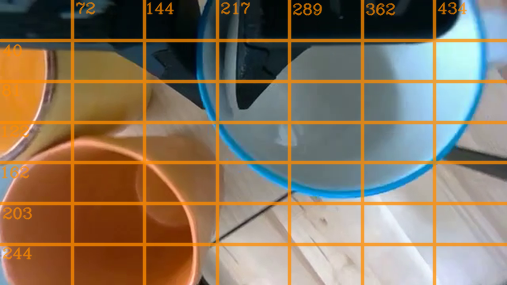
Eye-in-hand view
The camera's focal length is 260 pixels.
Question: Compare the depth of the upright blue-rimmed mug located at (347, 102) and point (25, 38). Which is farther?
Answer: upright blue-rimmed mug located at (347, 102)

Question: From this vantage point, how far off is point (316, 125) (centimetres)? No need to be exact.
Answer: 11

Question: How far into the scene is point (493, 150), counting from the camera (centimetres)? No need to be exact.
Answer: 21

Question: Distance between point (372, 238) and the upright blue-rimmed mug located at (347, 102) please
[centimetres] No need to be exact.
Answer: 18

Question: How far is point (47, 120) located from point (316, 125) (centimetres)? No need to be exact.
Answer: 11

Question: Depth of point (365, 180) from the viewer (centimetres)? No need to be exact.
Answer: 8

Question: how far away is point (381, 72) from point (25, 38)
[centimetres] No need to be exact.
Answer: 11

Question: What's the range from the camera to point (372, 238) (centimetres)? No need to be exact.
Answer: 23

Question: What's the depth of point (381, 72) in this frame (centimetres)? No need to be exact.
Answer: 10

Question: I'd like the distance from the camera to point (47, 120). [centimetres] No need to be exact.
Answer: 10

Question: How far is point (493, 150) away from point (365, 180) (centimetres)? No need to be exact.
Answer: 21

